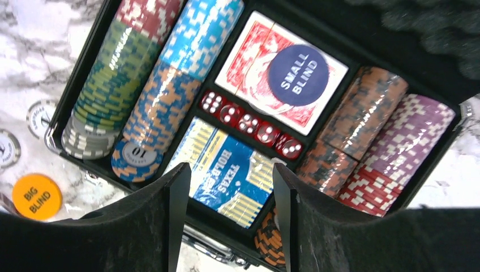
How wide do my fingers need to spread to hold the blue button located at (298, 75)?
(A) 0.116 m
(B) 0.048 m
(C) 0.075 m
B
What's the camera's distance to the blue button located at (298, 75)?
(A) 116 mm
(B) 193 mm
B
